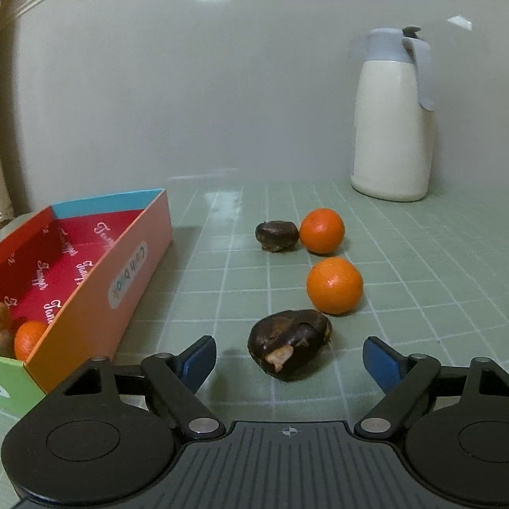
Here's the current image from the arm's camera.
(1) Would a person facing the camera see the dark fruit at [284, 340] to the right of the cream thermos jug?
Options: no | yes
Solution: yes
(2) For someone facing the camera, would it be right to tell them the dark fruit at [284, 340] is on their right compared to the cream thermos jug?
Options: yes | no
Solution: yes
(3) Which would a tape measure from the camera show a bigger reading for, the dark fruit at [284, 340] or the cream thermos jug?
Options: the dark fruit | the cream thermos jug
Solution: the cream thermos jug
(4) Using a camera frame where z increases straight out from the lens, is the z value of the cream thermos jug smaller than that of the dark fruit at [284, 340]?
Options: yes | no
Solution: no
